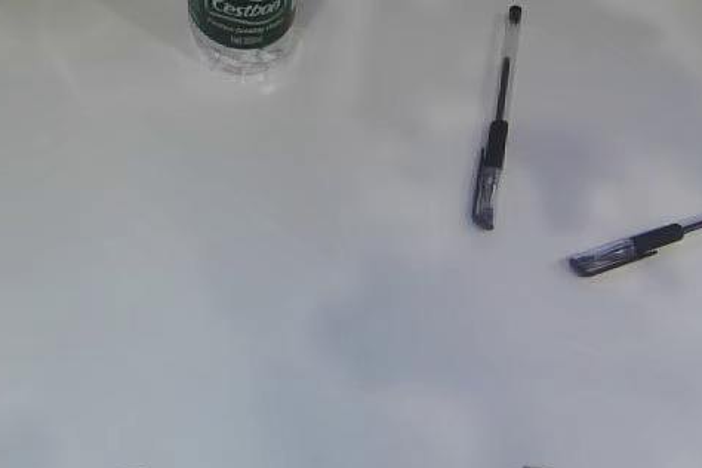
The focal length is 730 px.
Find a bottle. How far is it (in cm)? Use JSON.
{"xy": [246, 36], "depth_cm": 38.7}
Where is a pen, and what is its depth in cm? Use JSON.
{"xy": [492, 151], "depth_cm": 41.2}
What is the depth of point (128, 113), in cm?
40.6
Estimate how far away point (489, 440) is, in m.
0.371
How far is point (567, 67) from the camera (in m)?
0.442
